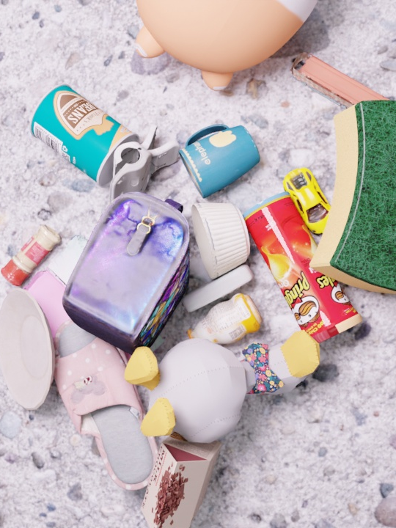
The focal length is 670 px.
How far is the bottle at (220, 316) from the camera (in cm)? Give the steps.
Edges: (188, 337), (253, 302)
Physical size across the view ≈ 11.0 cm
Size in the image = √((253 - 188)² + (337 - 302)²) = 74 px
Depth = focal length × physical size / size in the image = 670 × 11.0 / 74 = 99.6 cm
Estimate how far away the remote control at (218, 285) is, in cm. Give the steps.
Edges: (184, 306), (251, 271)
Physical size across the view ≈ 11.4 cm
Size in the image = √((251 - 184)² + (306 - 271)²) = 76 px
Depth = focal length × physical size / size in the image = 670 × 11.4 / 76 = 100.5 cm
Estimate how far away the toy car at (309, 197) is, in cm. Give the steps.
Edges: (288, 173), (323, 231)
Physical size across the view ≈ 10.2 cm
Size in the image = √((323 - 288)² + (231 - 173)²) = 68 px
Depth = focal length × physical size / size in the image = 670 × 10.2 / 68 = 100.5 cm
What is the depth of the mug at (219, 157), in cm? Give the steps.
Edges: (188, 172), (252, 137)
Physical size across the view ≈ 11.1 cm
Size in the image = √((252 - 188)² + (172 - 137)²) = 73 px
Depth = focal length × physical size / size in the image = 670 × 11.1 / 73 = 101.9 cm
